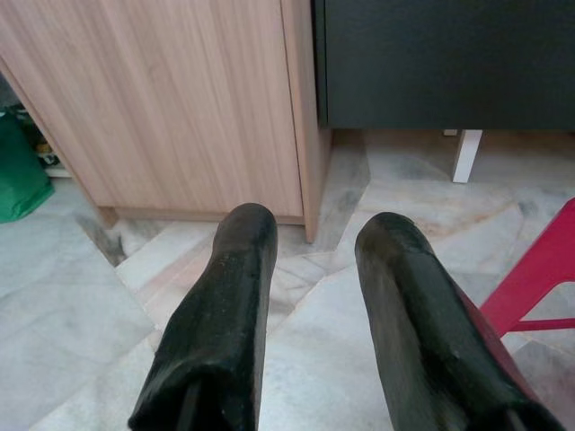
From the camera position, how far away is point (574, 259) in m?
0.326

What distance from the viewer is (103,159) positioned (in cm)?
83.3

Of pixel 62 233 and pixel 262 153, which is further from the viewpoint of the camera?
pixel 62 233

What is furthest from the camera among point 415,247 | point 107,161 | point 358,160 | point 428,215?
point 358,160

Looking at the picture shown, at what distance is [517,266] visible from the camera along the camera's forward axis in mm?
412

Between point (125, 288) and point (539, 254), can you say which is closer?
point (539, 254)

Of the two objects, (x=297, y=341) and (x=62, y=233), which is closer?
(x=297, y=341)

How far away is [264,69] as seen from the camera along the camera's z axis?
61.2 cm

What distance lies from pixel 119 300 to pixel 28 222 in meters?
0.489

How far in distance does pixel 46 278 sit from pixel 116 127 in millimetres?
445

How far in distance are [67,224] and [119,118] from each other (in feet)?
1.560

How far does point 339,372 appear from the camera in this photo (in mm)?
663

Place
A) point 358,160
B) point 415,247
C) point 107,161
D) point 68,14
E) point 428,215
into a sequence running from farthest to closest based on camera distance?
point 358,160 > point 428,215 > point 107,161 > point 68,14 > point 415,247

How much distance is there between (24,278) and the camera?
91.1 cm

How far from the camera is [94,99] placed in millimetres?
720

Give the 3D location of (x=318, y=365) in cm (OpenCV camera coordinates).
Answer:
(5.6, 28.3, 67.4)

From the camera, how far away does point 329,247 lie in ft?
2.903

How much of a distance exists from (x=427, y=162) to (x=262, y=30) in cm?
71.0

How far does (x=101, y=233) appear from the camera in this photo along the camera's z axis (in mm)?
1003

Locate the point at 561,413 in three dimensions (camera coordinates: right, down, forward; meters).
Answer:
(0.444, 0.324, 0.587)

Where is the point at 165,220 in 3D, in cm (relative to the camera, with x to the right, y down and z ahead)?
(-33.8, 1.7, 100.0)

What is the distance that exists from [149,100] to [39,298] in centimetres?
55.5

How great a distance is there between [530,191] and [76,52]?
1.097 metres
